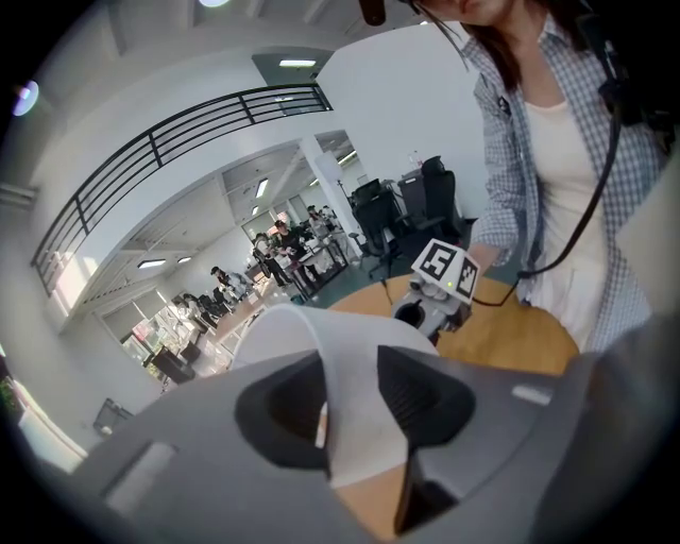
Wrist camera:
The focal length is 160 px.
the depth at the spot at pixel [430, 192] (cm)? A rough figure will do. Its depth is about 134 cm.
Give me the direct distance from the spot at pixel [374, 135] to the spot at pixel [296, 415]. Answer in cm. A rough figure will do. About 297 cm apart.
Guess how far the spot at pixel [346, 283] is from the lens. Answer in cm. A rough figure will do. The spot at pixel [346, 283] sits about 240 cm away.
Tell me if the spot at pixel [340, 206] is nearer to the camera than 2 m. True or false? false
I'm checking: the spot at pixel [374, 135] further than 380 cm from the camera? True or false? false
